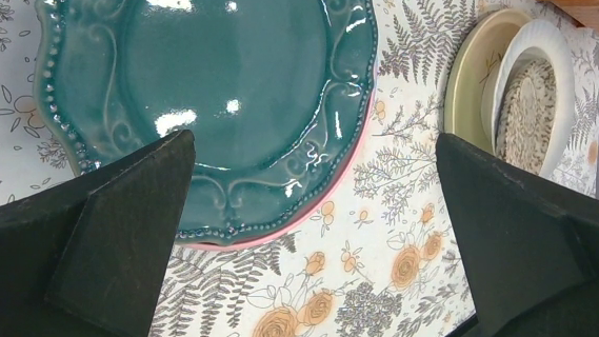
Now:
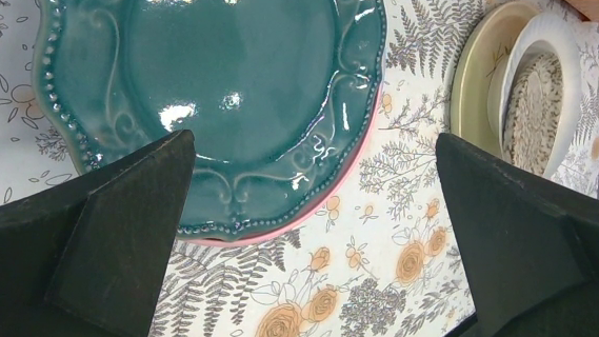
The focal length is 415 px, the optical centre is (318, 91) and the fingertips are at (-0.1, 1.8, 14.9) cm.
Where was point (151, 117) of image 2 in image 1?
[147, 126]
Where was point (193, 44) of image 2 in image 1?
[188, 55]
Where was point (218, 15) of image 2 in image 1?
[212, 27]
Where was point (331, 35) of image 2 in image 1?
[323, 44]
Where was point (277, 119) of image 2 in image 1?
[271, 126]
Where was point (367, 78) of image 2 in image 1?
[359, 86]
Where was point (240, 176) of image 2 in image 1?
[235, 182]
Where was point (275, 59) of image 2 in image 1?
[268, 68]
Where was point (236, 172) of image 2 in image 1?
[230, 178]
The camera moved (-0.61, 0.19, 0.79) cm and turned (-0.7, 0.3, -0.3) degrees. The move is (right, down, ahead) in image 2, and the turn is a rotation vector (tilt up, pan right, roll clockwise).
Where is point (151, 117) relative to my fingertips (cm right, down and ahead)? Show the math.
Match in image 1: (147, 126)
Lens distortion: small
Corrected for the turn = (147, 126) rotated by (0.7, -0.3, 0.3) degrees = (144, 120)
Shift in x = 144 - 151 = -7 px, too small to triangulate
Depth ≈ 19.2 cm
Right of the camera = (x - centre x) · depth / focal length = (151 - 318) · 19.2 / 415 = -7.7 cm
Down from the camera = (y - centre y) · depth / focal length = (117 - 91) · 19.2 / 415 = 1.2 cm
From the fingertips = (right, down, depth) - fingertips = (-7.7, 1.2, 19.2) - (-0.1, 1.8, 14.9) = (-7.6, -0.6, 4.3) cm
Between the fingers? no
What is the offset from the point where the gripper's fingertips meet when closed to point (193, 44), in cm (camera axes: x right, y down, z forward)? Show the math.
Match in image 1: (188, 55)
Lens distortion: small
Corrected for the turn = (188, 55) rotated by (0.7, -0.3, 0.3) degrees = (186, 49)
Shift in x = 186 - 193 = -7 px, too small to triangulate
Depth ≈ 20.4 cm
Right of the camera = (x - centre x) · depth / focal length = (193 - 318) · 20.4 / 415 = -6.1 cm
Down from the camera = (y - centre y) · depth / focal length = (44 - 91) · 20.4 / 415 = -2.3 cm
From the fingertips = (right, down, depth) - fingertips = (-6.1, -2.3, 20.4) - (-0.1, 1.8, 14.9) = (-6.0, -4.1, 5.5) cm
Between the fingers? no
